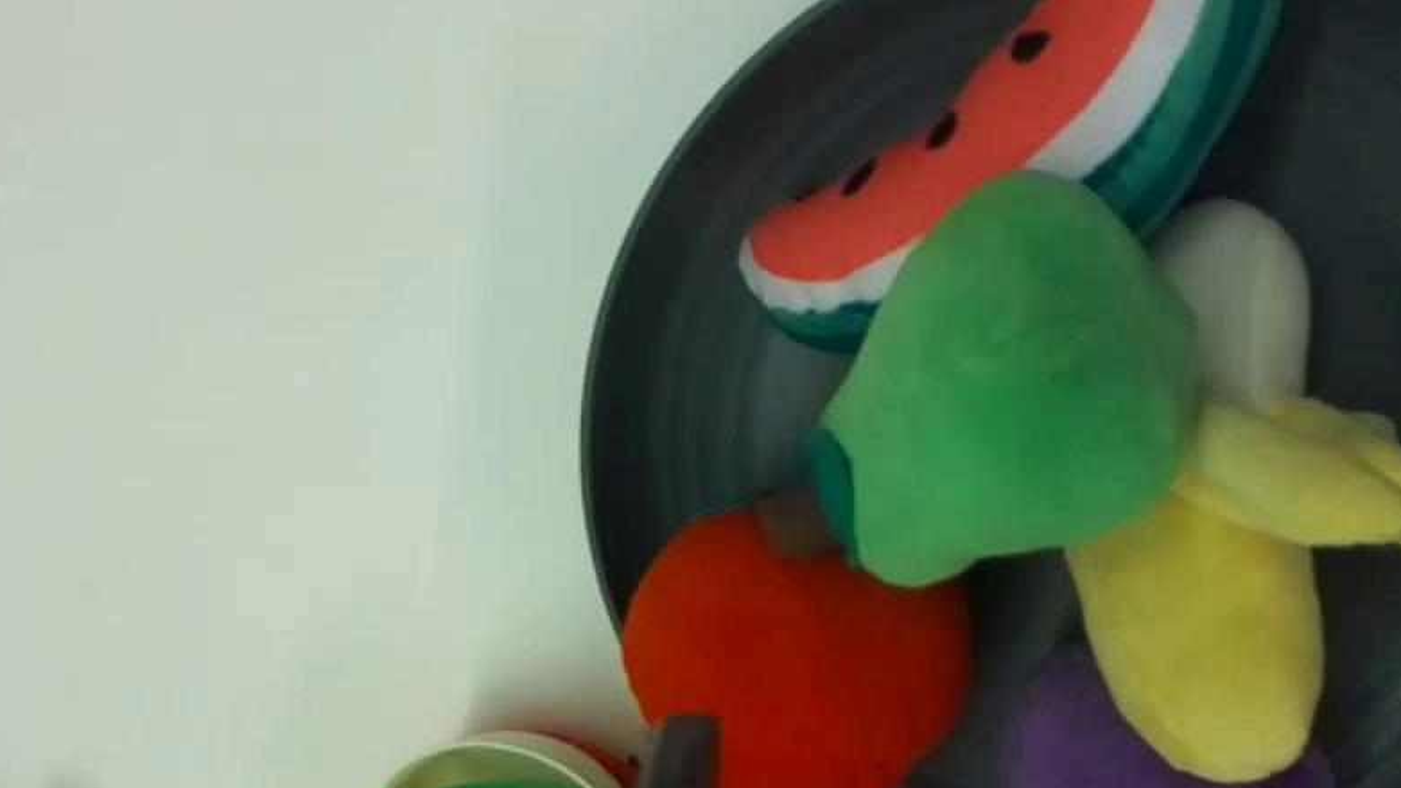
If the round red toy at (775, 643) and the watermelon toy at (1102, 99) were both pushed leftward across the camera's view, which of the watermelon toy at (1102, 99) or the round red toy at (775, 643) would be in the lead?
the round red toy
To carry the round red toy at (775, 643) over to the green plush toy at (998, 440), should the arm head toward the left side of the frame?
no
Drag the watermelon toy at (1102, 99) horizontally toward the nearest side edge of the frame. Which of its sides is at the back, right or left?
left
